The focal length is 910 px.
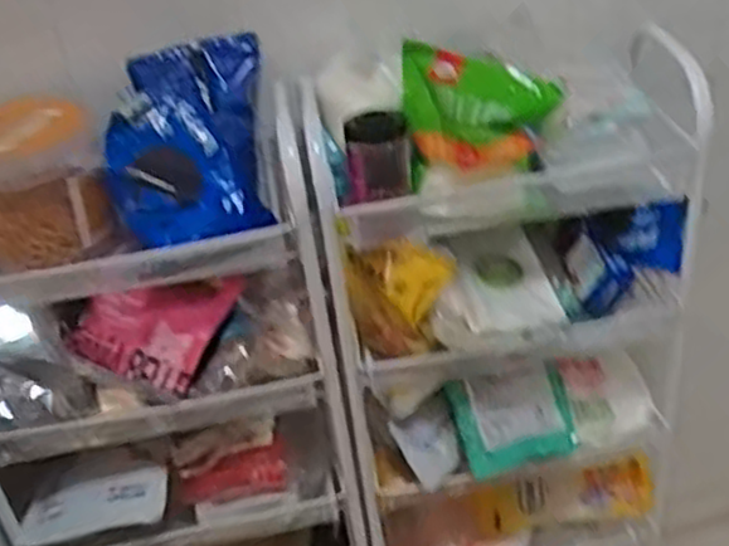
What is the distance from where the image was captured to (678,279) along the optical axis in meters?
1.029

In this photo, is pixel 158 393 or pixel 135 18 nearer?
pixel 158 393

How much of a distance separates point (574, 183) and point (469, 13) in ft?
0.962

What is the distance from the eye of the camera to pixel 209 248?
89.7 cm

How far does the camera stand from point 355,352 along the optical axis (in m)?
1.054

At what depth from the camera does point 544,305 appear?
1.047m

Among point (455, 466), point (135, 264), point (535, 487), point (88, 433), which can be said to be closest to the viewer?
point (135, 264)

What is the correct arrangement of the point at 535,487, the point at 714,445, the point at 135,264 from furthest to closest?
the point at 714,445
the point at 535,487
the point at 135,264

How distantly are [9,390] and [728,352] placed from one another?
104.9 centimetres

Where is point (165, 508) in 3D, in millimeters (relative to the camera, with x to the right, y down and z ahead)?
(-232, 275, 1070)

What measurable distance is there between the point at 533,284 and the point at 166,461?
48.2 cm

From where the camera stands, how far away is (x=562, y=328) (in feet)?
3.408

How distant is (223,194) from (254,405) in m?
0.238

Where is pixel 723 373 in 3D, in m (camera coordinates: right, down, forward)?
(0.570, 0.159, 1.433)

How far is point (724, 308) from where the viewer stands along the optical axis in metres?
1.397

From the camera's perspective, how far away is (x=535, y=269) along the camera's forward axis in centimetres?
107.8

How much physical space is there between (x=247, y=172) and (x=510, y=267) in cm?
32.6

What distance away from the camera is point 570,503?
1321mm

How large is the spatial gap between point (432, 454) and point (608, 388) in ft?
0.941

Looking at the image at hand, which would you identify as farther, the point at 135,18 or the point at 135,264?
the point at 135,18

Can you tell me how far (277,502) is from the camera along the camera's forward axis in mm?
1122

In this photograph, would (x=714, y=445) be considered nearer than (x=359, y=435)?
No

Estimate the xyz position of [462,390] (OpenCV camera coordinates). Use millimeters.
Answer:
(123, 147, 1137)
